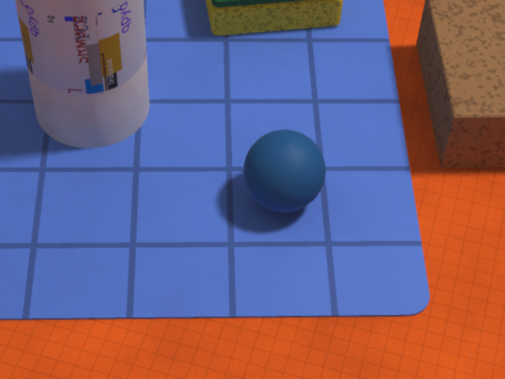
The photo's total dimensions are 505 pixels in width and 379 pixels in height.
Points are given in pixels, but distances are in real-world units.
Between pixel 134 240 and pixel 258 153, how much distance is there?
0.073 meters

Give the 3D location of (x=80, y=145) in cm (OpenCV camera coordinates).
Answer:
(-8.8, -2.2, 55.6)

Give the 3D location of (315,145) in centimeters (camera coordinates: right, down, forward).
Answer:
(3.0, -2.1, 52.0)

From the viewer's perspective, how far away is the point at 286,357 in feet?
1.597

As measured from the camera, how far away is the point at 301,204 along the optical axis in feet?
1.702

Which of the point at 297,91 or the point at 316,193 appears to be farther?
the point at 297,91

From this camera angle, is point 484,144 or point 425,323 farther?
point 484,144

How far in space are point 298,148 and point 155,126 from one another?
0.306 feet

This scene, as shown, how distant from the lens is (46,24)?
494mm

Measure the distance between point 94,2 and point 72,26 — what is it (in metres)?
0.016

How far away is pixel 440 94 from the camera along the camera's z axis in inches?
21.86

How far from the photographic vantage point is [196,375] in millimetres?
480

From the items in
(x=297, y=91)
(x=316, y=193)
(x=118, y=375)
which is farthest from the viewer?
(x=297, y=91)

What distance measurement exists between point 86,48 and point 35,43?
0.086 ft

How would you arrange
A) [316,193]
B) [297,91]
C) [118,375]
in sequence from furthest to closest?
1. [297,91]
2. [316,193]
3. [118,375]

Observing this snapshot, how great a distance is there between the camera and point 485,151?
55.0 centimetres

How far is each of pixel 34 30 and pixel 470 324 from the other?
242 millimetres

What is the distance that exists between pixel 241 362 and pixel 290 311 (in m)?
0.034

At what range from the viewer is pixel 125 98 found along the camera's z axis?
1.772 ft

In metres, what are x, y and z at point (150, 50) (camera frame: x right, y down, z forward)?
(-0.057, -0.077, 0.604)

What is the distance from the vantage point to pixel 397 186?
548 millimetres

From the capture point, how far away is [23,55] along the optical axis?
1.961 feet
